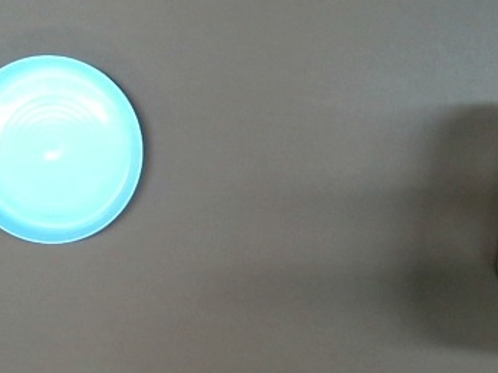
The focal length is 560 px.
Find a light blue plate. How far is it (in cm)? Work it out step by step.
Position in the image: (48, 140)
Endpoints: (49, 55), (49, 243)
Apparent span = 243 - 55 = 188 px
True span: about 18.6 cm
Distance from the camera = focal length * true span / apparent span = 560 * 18.6 / 188 = 55.4 cm
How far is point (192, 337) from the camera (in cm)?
60.2
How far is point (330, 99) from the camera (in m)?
0.564
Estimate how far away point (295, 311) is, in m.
0.595
